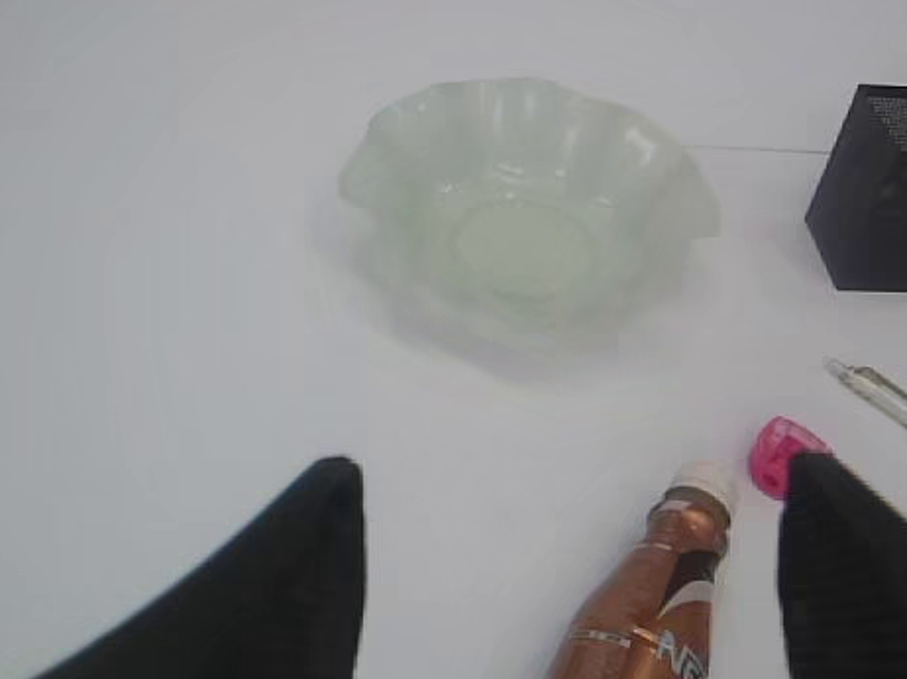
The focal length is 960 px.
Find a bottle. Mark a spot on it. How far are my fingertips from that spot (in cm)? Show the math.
Where the fingertips would meet: at (574, 525), depth ~ 12.0 cm
Bottle: at (635, 648), depth ~ 36.0 cm
Ahead = object depth - fingertip depth = 36.0 - 12.0 = 24.0 cm
Right of the fingertips ~ 2.7 cm
Down from the fingertips ~ 10.9 cm
Total distance = sqrt(ahead**2 + right**2 + down**2) = sqrt(24.0**2 + 2.7**2 + 10.9**2) = 26.5 cm
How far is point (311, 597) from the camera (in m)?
0.097
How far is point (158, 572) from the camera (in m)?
0.416
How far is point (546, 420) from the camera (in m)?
0.503
